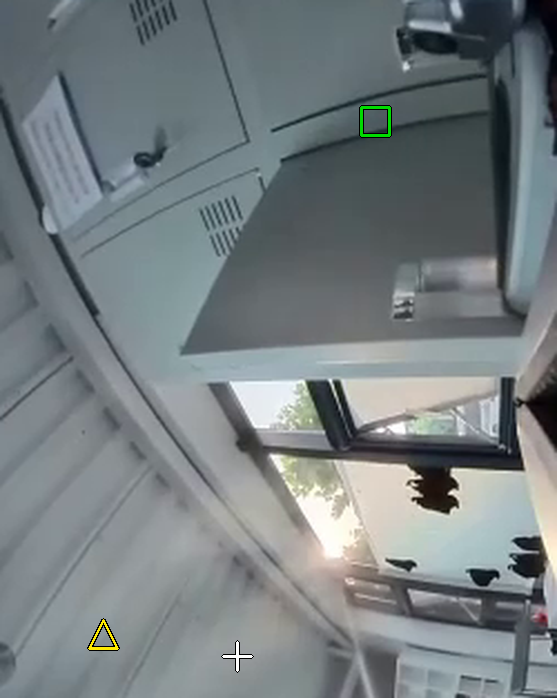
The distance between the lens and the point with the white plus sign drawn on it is 203 centimetres.
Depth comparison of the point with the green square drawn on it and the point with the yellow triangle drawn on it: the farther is the point with the yellow triangle drawn on it.
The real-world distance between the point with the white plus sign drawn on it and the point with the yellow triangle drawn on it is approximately 127 centimetres.
